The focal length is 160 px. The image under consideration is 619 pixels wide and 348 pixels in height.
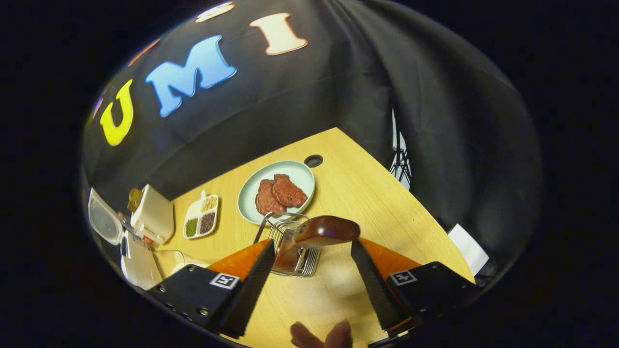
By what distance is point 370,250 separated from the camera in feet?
0.359

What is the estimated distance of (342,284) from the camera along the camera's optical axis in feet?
0.609

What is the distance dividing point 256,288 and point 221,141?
57.5cm

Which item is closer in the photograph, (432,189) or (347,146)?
(347,146)

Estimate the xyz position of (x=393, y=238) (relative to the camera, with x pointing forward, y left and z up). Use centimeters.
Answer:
(21.8, -13.9, -11.7)

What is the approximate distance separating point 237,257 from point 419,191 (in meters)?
0.734

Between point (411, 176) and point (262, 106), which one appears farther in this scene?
point (411, 176)

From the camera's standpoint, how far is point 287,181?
35.2 centimetres

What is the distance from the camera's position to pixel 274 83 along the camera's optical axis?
43.5 centimetres

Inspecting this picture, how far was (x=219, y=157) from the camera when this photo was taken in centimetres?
53.7

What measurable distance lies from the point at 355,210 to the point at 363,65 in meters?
0.570

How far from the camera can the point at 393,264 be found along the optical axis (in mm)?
83

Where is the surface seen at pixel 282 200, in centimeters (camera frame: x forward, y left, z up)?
(30.7, 5.8, -5.3)

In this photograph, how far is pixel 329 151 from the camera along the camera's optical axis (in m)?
0.429

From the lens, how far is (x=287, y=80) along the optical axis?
1.444 ft

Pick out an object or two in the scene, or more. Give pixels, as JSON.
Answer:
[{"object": "wooden spoon", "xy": [326, 229]}, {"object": "wire chopstick holder", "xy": [305, 264]}]

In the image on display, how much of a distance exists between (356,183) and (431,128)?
38.3cm
